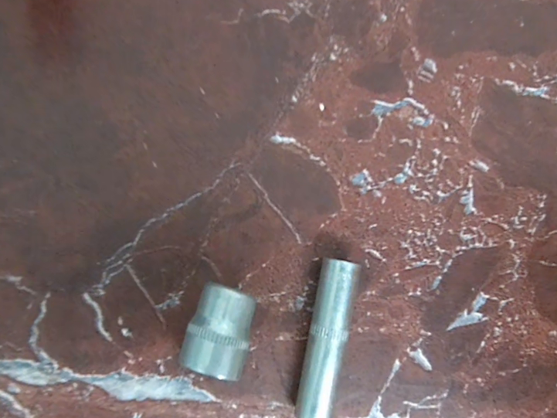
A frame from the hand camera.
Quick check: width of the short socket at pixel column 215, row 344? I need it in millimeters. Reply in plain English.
The estimated width of the short socket at pixel column 215, row 344 is 17mm.

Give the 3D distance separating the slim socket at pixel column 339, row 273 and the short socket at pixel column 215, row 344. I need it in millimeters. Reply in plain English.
From the slim socket at pixel column 339, row 273 to the short socket at pixel column 215, row 344 it is 41mm.

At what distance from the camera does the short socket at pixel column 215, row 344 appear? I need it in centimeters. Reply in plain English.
From where the picture was taken, the short socket at pixel column 215, row 344 is about 14.1cm away.

